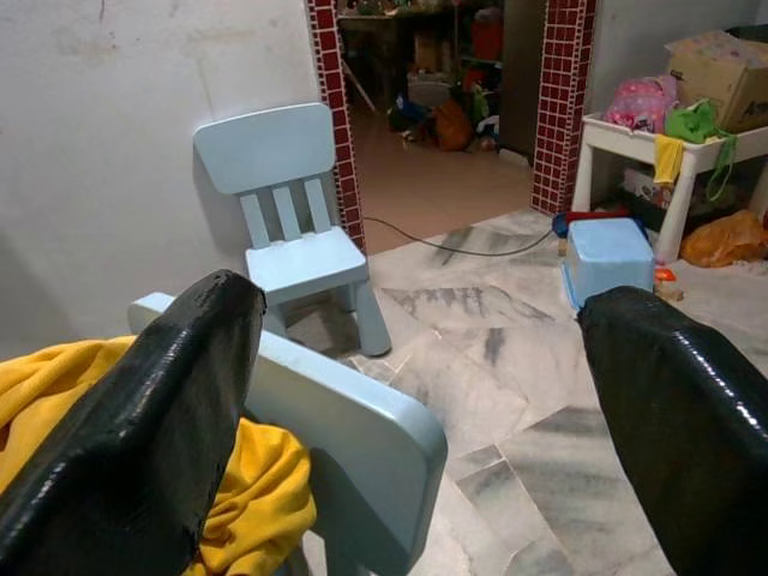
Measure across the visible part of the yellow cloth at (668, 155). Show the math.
Real size ≈ 13.2 cm
Edge pixels: (668, 185), (669, 137)
Apparent size = √((669 − 668)² + (185 − 137)²) = 48 px
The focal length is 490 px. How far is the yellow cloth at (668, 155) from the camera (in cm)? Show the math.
Distance = focal length × real size / apparent size = 490 × 13.2 / 48 = 134.8 cm
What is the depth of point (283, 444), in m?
0.351
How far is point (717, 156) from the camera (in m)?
1.337
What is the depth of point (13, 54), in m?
0.962
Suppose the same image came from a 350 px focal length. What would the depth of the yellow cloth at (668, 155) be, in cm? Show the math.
Distance = focal length × real size / apparent size = 350 × 13.2 / 48 = 96.2 cm
